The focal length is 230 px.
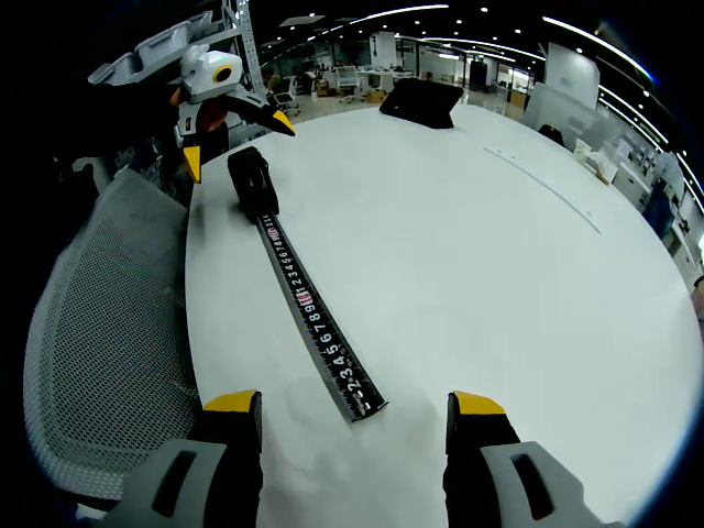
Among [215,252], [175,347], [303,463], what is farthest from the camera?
[215,252]

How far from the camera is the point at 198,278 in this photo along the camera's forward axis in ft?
0.722

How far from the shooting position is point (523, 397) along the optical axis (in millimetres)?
124

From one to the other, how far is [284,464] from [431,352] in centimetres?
13.4

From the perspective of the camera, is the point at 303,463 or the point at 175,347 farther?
the point at 175,347

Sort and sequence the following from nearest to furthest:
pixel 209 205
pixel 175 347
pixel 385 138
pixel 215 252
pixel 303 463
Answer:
pixel 303 463 < pixel 175 347 < pixel 215 252 < pixel 209 205 < pixel 385 138

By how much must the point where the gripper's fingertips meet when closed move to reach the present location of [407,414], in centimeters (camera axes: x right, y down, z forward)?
(3.2, 2.9, 0.9)

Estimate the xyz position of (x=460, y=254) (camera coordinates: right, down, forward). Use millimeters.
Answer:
(101, -23, 205)

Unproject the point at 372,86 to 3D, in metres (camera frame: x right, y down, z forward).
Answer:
(0.365, -3.840, 3.462)

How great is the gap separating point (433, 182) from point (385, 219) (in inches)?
4.10

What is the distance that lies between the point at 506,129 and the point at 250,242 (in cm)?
69.1

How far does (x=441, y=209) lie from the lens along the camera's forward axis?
0.797 feet

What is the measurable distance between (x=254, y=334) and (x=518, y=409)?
21.8 centimetres

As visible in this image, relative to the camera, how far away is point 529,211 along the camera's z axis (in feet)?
0.772

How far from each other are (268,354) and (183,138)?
0.271 meters

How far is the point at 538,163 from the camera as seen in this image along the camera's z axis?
0.320 metres

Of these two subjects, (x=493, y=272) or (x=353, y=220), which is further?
(x=353, y=220)

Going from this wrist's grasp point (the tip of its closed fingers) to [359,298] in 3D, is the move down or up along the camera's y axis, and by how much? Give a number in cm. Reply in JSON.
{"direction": "up", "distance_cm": 4.6}

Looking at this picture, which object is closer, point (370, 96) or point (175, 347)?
point (175, 347)

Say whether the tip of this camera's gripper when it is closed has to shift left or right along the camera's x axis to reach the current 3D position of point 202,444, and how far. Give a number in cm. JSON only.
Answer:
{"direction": "left", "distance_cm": 5.6}

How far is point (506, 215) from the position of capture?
0.233m

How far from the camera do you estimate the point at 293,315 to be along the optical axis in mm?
186

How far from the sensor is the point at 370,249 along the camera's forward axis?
8.59 inches

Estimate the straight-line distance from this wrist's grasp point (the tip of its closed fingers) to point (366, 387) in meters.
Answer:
0.018

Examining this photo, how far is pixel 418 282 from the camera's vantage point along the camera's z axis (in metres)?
0.193

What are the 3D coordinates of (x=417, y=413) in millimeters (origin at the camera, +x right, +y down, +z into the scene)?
(42, 90, 133)

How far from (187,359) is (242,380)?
3.12 inches
